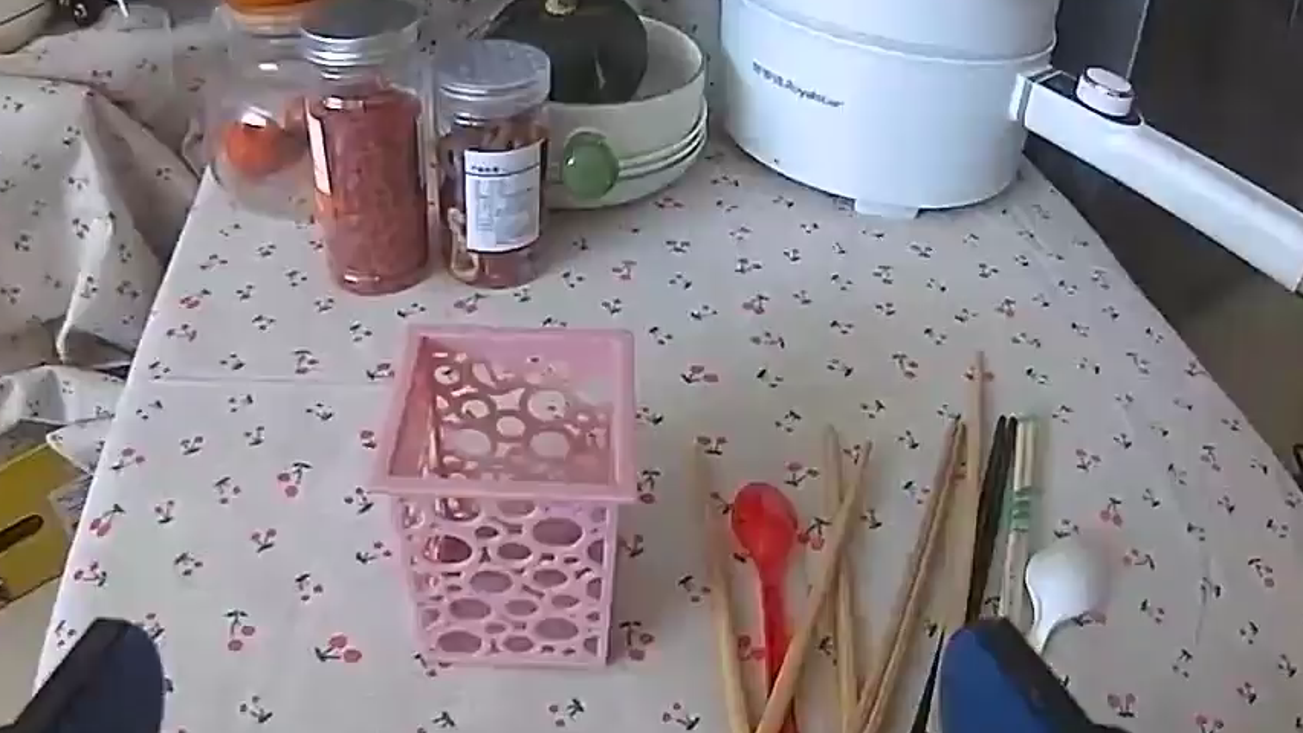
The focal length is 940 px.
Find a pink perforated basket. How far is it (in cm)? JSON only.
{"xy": [491, 442], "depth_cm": 34.5}
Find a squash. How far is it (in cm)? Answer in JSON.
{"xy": [591, 35], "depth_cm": 52.0}
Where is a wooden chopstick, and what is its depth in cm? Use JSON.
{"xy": [837, 545], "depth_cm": 35.8}
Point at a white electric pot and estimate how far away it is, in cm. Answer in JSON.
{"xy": [889, 28], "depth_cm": 46.7}
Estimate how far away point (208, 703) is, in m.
0.310
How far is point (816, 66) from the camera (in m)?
0.505
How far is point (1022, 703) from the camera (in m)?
0.087
